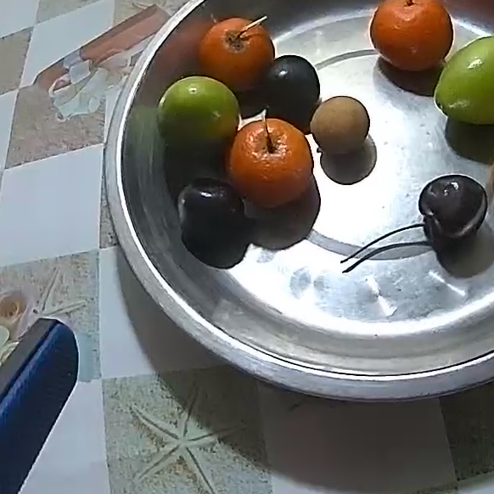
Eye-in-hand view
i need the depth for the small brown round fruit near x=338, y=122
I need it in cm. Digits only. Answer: 21.7
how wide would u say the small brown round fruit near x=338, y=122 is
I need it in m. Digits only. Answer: 0.025
